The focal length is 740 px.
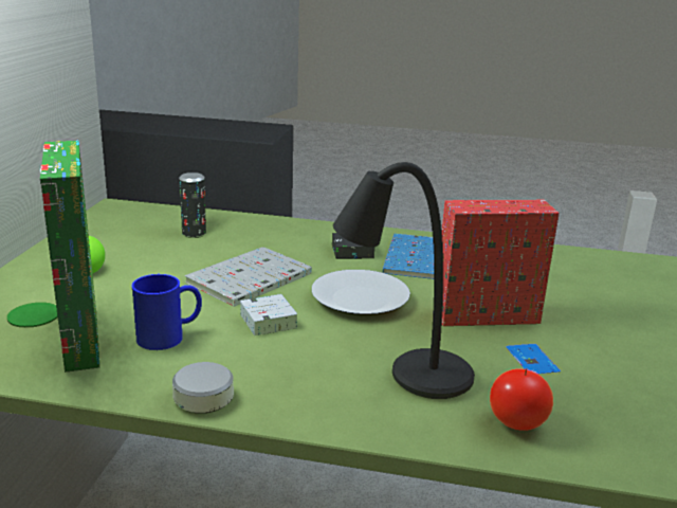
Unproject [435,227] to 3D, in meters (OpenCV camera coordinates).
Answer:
(0.133, -0.037, 1.017)

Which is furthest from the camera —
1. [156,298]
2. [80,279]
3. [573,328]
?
[573,328]

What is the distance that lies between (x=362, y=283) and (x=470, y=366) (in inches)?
13.35

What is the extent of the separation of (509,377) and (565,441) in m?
0.112

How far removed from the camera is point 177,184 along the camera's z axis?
2346mm

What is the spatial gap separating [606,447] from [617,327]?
1.176 ft

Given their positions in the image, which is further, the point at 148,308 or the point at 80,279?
the point at 148,308

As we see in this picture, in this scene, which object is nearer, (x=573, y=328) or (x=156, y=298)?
(x=156, y=298)

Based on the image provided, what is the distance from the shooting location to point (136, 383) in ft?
3.514

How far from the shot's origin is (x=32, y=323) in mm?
1213

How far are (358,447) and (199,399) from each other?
225 mm

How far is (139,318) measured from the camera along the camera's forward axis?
1143 millimetres

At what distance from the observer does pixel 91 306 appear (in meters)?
1.062

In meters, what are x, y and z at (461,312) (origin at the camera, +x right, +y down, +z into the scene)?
(0.210, 0.100, 1.261)

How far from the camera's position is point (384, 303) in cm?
133.1

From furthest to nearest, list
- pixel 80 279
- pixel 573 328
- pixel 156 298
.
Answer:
pixel 573 328 → pixel 156 298 → pixel 80 279

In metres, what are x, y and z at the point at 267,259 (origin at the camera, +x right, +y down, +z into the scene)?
(-0.142, 0.012, 1.462)

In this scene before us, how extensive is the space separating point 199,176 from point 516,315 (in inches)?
28.26

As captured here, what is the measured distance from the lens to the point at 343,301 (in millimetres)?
1332

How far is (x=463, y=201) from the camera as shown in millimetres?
1242

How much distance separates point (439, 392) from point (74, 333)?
21.19 inches

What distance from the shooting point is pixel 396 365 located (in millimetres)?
1112
